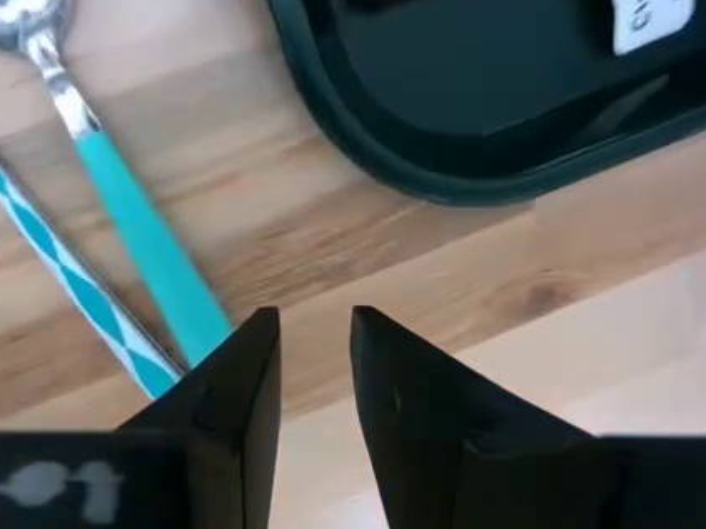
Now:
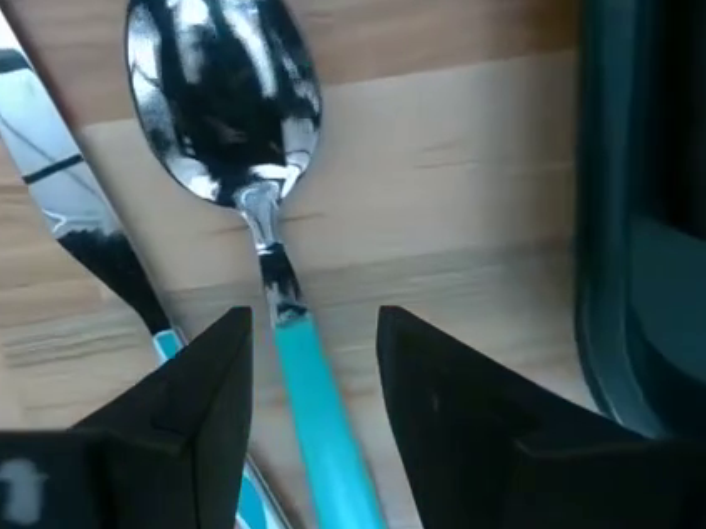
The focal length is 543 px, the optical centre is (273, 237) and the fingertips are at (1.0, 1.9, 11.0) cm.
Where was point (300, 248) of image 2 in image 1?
[84, 83]
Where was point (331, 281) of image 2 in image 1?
[116, 103]
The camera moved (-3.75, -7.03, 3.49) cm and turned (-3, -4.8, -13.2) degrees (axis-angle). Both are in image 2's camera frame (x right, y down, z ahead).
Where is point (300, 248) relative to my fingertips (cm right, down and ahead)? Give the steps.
In image 1: (84, 83)
Lens distortion: small
With the camera's turn undone = (84, 83) rotated by (3, 4.8, 13.2) degrees = (173, 22)
Shift in y = 22 - 248 = -226 px
Pixels from centre = 22 - 237 = -215 px
Depth = (focal length * move down - pixels from centre * move ahead) / shift = (543 * (-7.03) - (-215) * 3.49) / (-226) = (-3817.29 - (-750.35)) / (-226) = -3066.94 / (-226) = 13.6 cm
Right of the camera = (x - centre x) * depth / focal length = (300 - 273) * 13.6 / 543 = 0.7 cm
Down from the camera = (y - centre y) * depth / focal length = (248 - 237) * 13.6 / 543 = 0.3 cm
Offset = (right, down, depth) - fingertips = (0.7, 0.3, 13.6) - (1.0, 1.9, 11.0) = (-0.3, -1.6, 2.6) cm
If I closed now, would that point be between the fingertips? no
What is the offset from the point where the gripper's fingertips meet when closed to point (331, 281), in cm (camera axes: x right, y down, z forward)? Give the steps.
In image 1: (116, 103)
Lens distortion: small
With the camera's turn undone = (116, 103) rotated by (3, 4.8, 13.2) degrees = (199, 48)
Shift in y = 48 - 281 = -233 px
Pixels from centre = 48 - 237 = -189 px
Depth = (focal length * move down - pixels from centre * move ahead) / shift = (543 * (-7.03) - (-189) * 3.49) / (-233) = (-3817.29 - (-659.61)) / (-233) = -3157.68 / (-233) = 13.6 cm
Right of the camera = (x - centre x) * depth / focal length = (331 - 273) * 13.6 / 543 = 1.5 cm
Down from the camera = (y - centre y) * depth / focal length = (281 - 237) * 13.6 / 543 = 1.1 cm
Offset = (right, down, depth) - fingertips = (1.5, 1.1, 13.6) - (1.0, 1.9, 11.0) = (0.5, -0.8, 2.6) cm
If I closed now, would that point be between the fingertips? no
